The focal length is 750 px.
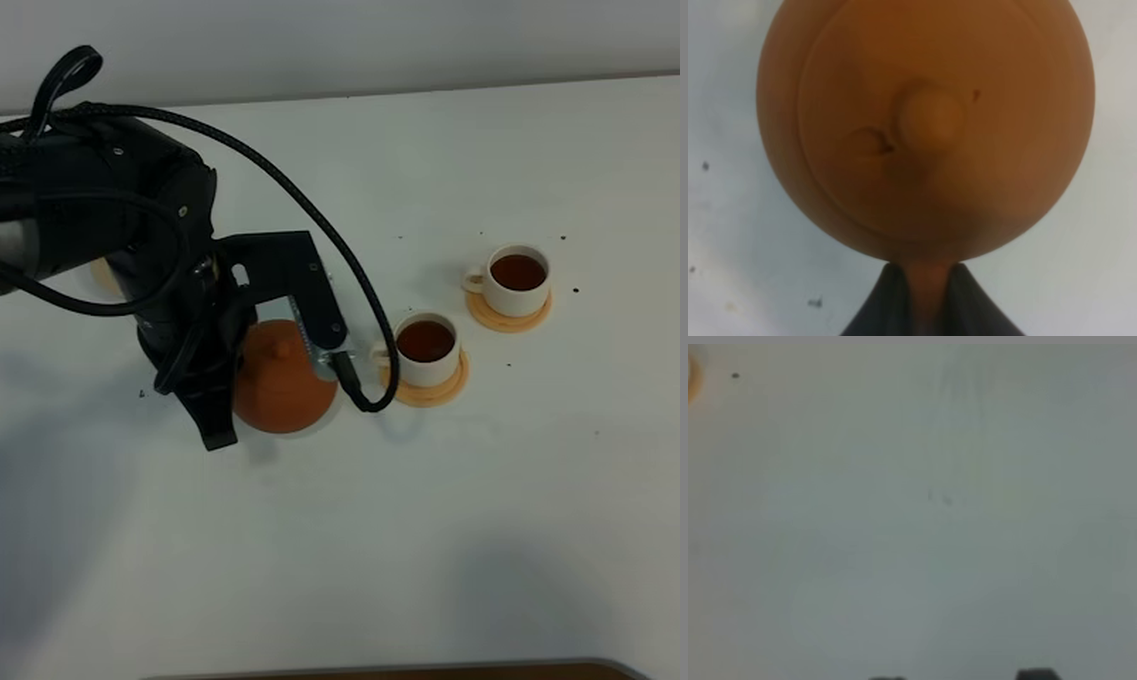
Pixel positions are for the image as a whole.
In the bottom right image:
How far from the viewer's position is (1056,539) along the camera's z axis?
433 mm

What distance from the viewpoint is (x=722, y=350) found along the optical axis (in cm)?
54.4

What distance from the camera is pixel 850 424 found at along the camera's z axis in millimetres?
495

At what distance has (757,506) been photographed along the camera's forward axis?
45.7 centimetres

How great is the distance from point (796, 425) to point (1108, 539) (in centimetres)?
21.3

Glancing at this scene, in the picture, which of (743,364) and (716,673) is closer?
(716,673)

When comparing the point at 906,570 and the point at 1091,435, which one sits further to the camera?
the point at 1091,435

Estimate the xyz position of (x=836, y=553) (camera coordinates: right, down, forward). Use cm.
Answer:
(-4.4, 2.4, 43.4)

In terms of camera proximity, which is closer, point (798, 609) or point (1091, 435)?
point (798, 609)

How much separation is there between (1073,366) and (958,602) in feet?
0.67

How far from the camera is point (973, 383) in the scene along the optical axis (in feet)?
1.69

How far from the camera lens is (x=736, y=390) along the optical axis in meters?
0.52

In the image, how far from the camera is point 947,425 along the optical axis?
49.1 cm

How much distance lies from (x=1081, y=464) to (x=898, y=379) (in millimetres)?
140

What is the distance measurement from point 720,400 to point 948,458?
162mm

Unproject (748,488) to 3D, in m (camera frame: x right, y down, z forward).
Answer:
(-0.101, -0.015, 0.467)

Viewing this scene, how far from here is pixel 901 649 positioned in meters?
0.40
